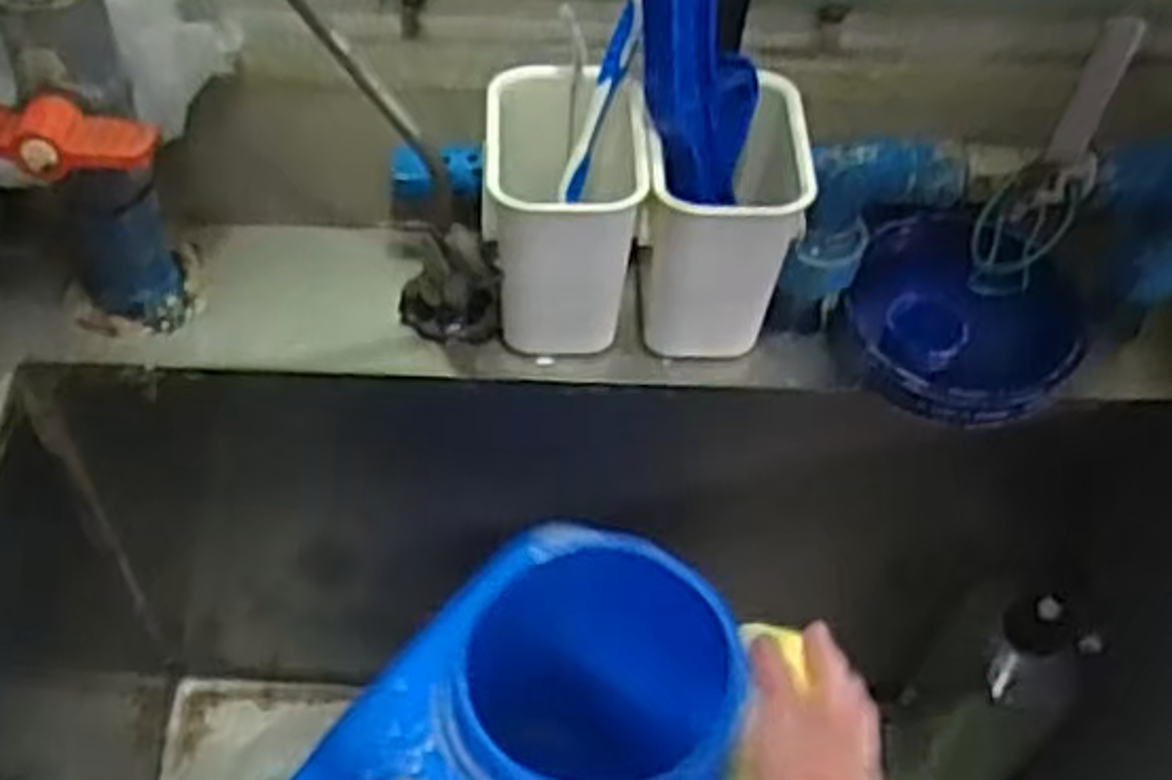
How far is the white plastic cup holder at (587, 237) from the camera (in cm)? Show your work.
Edges: (563, 64), (563, 355)
True size: about 14.0 cm
Apparent size = 355 - 64 = 291 px
Focal length: about 1280 px
Depth = focal length * true size / apparent size = 1280 * 14.0 / 291 = 61.6 cm
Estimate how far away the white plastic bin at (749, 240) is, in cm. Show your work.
Edges: (760, 70), (741, 356)
True size: about 13.8 cm
Apparent size = sqrt((760 - 741)^2 + (356 - 70)^2) = 287 px
Depth = focal length * true size / apparent size = 1280 * 13.8 / 287 = 61.5 cm
